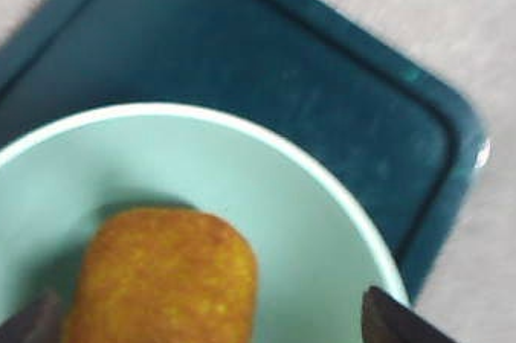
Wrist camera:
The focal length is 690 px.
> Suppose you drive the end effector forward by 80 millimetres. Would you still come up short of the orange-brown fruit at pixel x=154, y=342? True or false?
False.
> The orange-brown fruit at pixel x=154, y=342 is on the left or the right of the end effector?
I'd say left.
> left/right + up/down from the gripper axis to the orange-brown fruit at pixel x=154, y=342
You'd move 16 millimetres left and 33 millimetres down.
